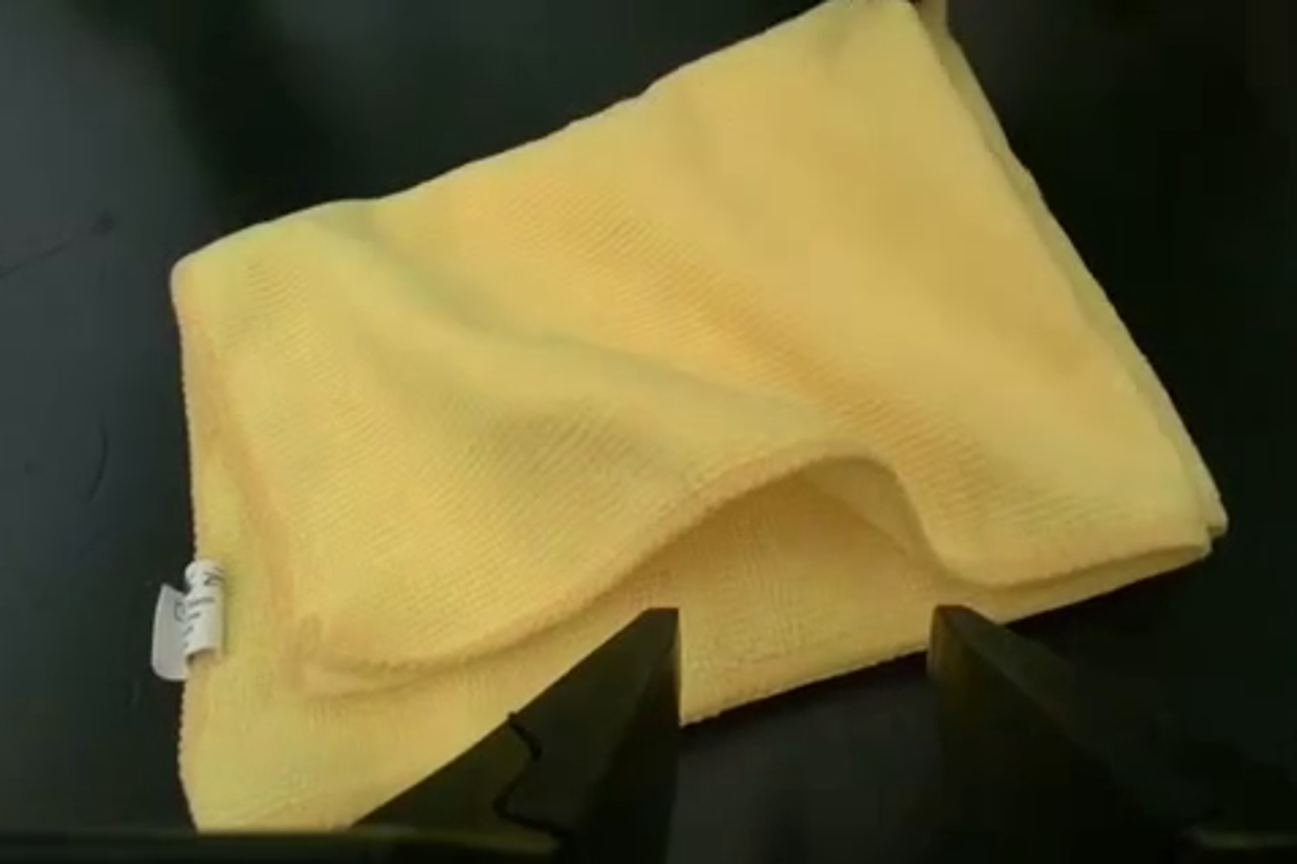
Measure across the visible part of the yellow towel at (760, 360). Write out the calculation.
Actual size ≈ 18.1 cm
Edges: (196, 537), (1077, 262)
Apparent size = sqrt((1077 - 196)^2 + (537 - 262)^2) = 923 px
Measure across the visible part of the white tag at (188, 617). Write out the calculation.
Actual size ≈ 2.3 cm
Edges: (184, 681), (193, 564)
Apparent size = sqrt((193 - 184)^2 + (681 - 564)^2) = 117 px
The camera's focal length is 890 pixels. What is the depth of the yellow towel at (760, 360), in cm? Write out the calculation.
Depth = focal length * actual size / apparent size = 890 * 18.1 / 923 = 17.5 cm
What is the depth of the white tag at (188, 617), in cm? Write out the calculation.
Depth = focal length * actual size / apparent size = 890 * 2.3 / 117 = 17.5 cm
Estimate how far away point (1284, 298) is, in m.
0.180
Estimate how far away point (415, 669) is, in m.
0.151
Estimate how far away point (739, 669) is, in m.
0.152
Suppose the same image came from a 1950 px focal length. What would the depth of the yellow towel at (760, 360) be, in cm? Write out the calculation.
Depth = focal length * actual size / apparent size = 1950 * 18.1 / 923 = 38.2 cm
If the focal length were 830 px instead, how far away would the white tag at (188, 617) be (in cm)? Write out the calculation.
Depth = focal length * actual size / apparent size = 830 * 2.3 / 117 = 16.3 cm
